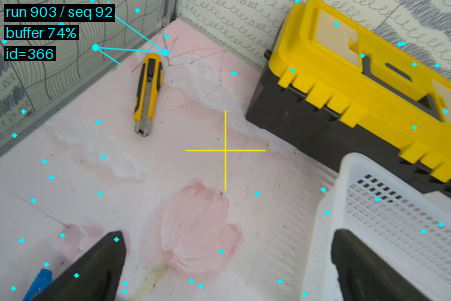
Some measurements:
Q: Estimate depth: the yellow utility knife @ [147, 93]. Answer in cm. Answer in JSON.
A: {"estimate_cm": 36.5}
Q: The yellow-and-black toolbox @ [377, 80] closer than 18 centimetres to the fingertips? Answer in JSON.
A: {"estimate": false}
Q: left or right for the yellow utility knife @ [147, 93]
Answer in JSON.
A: {"estimate": "left"}
